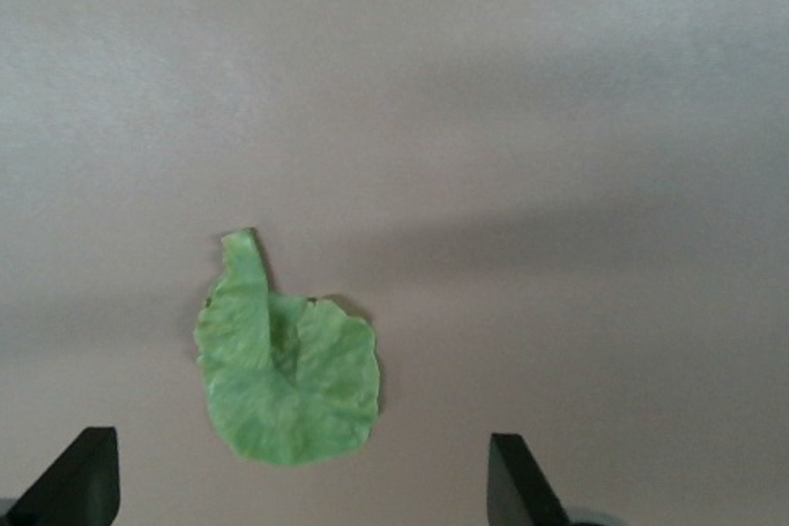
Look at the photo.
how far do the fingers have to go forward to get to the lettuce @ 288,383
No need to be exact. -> 19 centimetres
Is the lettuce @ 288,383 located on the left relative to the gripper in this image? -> yes
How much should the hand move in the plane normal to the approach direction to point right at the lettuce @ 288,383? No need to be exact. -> left by 2 centimetres; down by 4 centimetres
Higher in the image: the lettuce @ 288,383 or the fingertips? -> the lettuce @ 288,383
